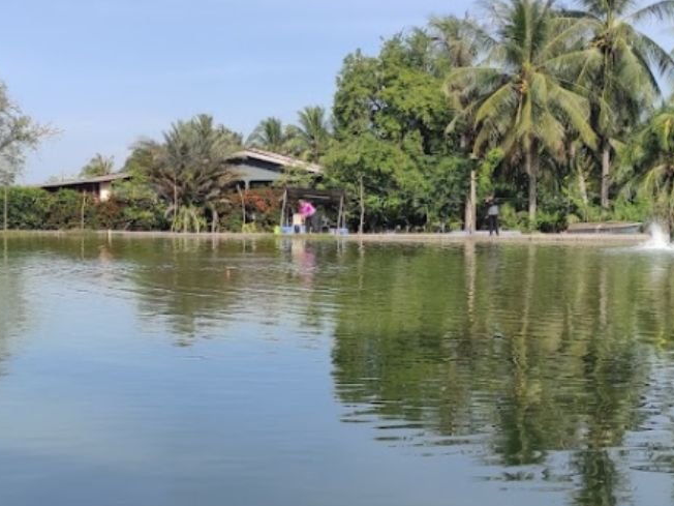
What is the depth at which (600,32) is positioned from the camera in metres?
39.9

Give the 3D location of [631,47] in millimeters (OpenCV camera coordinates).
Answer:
(10948, -7656, 39482)

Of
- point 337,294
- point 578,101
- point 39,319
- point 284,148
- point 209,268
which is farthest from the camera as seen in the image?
point 284,148

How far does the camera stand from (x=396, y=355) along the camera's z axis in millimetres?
11138

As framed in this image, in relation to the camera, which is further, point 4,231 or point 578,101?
point 4,231

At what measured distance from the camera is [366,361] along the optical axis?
35.2ft

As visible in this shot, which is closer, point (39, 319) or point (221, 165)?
point (39, 319)

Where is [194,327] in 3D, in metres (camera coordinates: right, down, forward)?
(-1.79, 0.94, 13.27)

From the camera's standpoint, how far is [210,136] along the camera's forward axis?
145 ft

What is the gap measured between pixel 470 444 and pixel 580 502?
4.53 feet

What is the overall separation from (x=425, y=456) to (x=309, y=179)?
37.2 metres

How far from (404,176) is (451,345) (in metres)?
29.2

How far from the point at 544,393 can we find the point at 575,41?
33.4 m

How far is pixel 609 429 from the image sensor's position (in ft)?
25.6

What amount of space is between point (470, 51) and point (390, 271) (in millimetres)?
22857

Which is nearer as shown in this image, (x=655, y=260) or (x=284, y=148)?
(x=655, y=260)

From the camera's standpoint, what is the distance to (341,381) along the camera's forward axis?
9.61 metres

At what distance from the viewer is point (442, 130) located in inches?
1704

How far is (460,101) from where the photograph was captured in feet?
138

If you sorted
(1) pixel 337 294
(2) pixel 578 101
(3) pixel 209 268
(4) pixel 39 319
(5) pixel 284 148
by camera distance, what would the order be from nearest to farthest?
(4) pixel 39 319 → (1) pixel 337 294 → (3) pixel 209 268 → (2) pixel 578 101 → (5) pixel 284 148

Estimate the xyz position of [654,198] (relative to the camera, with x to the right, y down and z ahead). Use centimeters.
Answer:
(1114, -192, 3711)

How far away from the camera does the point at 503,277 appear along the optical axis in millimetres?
21322

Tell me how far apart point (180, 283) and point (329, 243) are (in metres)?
16.7
